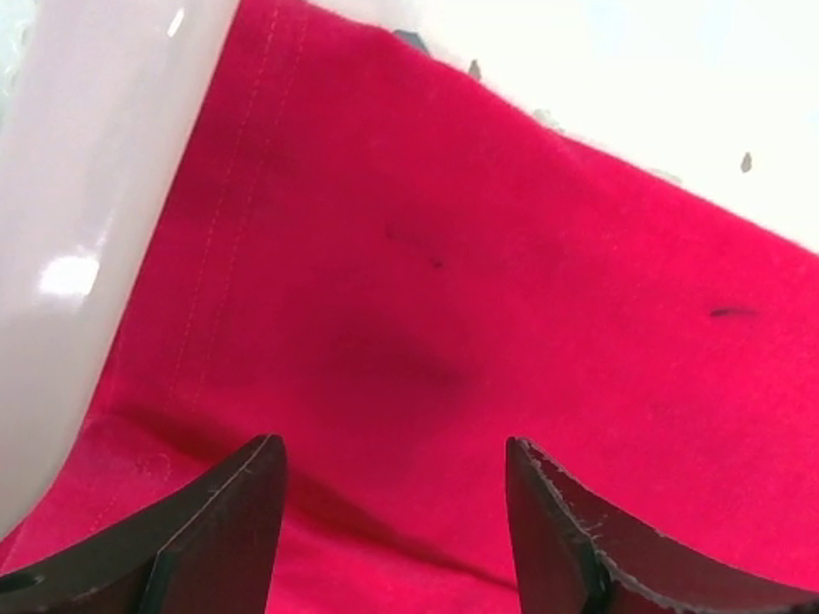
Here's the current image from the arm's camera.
How far ahead of the fingertips is the crimson cloth at <397, 278>, measured along the gripper's pointing direction?
3.9 centimetres
